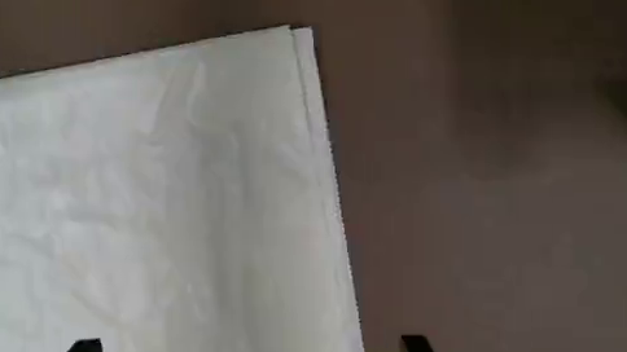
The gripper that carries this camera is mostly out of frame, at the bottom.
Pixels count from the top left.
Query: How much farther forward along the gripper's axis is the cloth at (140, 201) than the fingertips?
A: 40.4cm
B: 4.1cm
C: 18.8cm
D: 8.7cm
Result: A
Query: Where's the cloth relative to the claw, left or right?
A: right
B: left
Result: B
